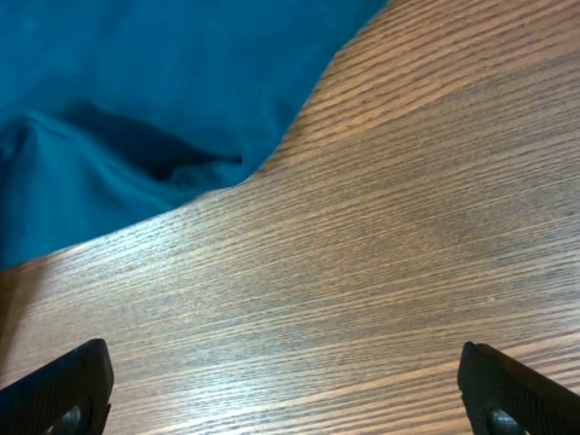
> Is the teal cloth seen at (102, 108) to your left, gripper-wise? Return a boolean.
True
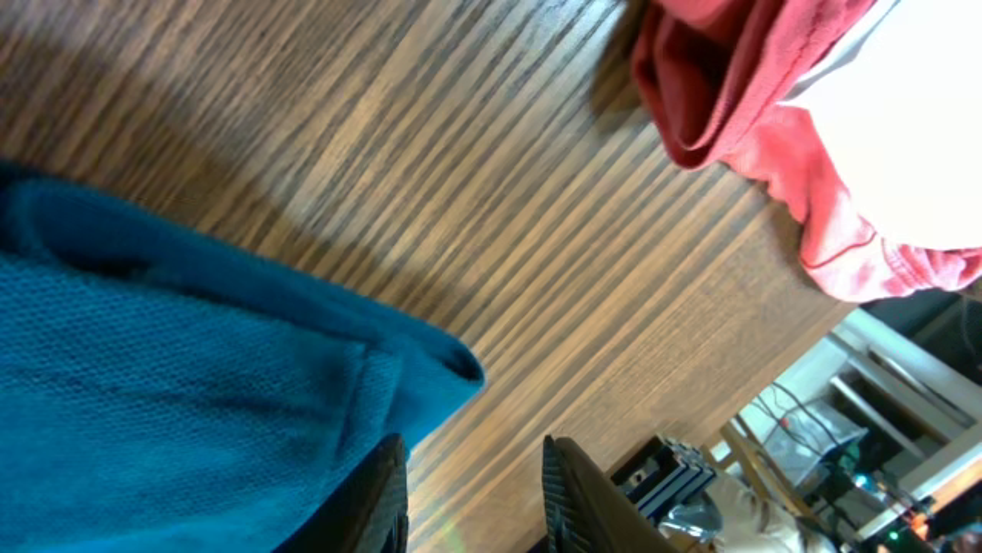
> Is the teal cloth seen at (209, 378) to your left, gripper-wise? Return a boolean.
True
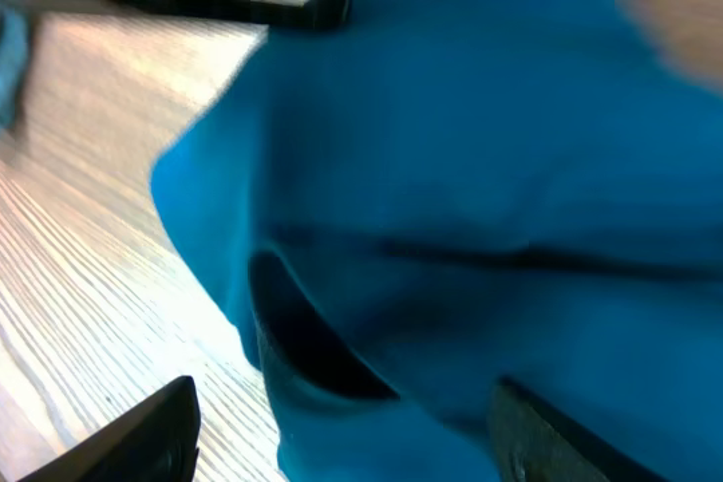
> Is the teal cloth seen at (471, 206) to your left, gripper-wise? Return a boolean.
False
